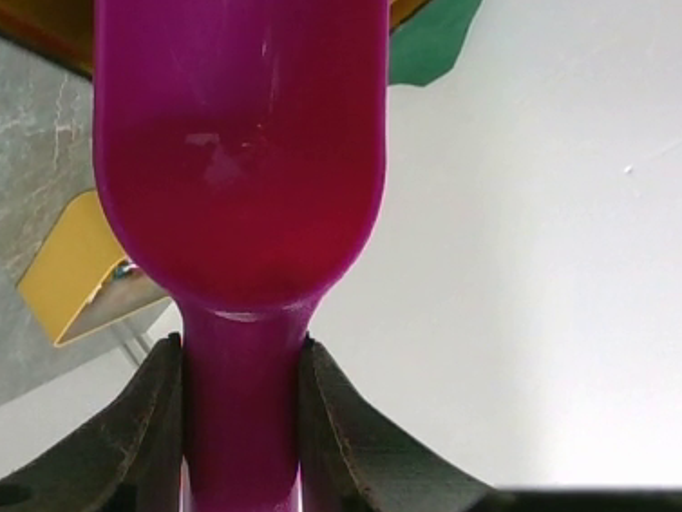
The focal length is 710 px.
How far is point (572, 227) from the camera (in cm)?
55.4
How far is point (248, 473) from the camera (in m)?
0.129
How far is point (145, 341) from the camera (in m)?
0.911
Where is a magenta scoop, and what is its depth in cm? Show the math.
Pixel: (241, 87)
Edges: (123, 247), (360, 250)
Size in pixels = sqrt((360 - 123)^2 + (250 - 247)^2) = 237 px
Real size: about 3.9 cm
Depth = focal length * real size / size in pixels = 710 * 3.9 / 237 = 11.7 cm
